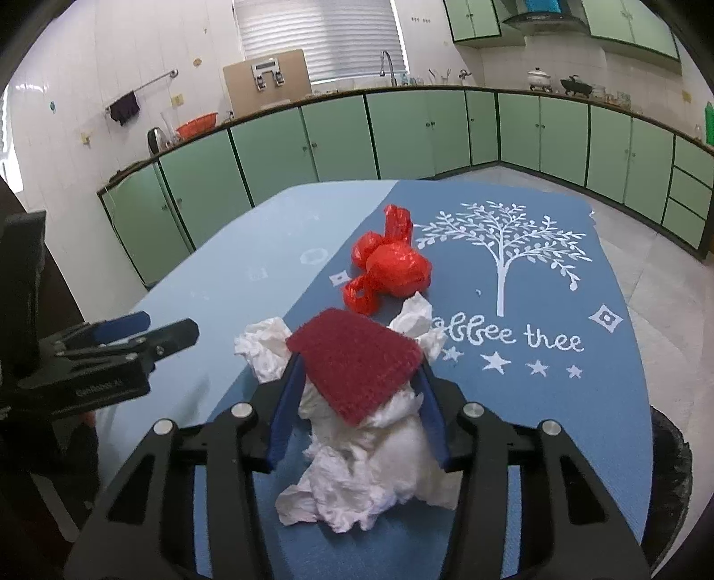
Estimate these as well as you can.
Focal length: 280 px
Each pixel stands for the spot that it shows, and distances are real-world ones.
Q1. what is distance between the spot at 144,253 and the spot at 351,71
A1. It comes to 2.044 m.

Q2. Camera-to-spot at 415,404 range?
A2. Approximately 0.099 m.

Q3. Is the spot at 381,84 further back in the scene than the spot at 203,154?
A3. Yes

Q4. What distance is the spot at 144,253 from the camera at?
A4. Its depth is about 1.264 m.

